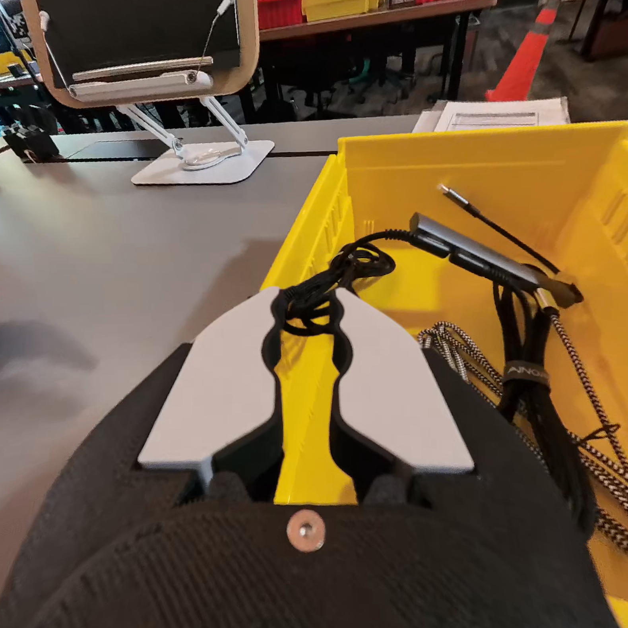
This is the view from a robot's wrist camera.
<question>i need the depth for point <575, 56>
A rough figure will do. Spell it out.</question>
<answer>Three hundred thirteen centimetres.</answer>
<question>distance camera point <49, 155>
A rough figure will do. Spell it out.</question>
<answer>Seventy-one centimetres.</answer>
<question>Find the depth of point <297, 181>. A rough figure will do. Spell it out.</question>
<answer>Forty-seven centimetres.</answer>
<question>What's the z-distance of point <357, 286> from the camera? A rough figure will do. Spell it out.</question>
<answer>Twenty-nine centimetres.</answer>
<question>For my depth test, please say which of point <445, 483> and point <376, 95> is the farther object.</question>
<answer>Point <376, 95>.</answer>
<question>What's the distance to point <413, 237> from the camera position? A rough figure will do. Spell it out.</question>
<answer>Nineteen centimetres.</answer>
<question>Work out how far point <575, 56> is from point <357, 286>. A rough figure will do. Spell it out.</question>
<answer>Four hundred fifty-six centimetres.</answer>
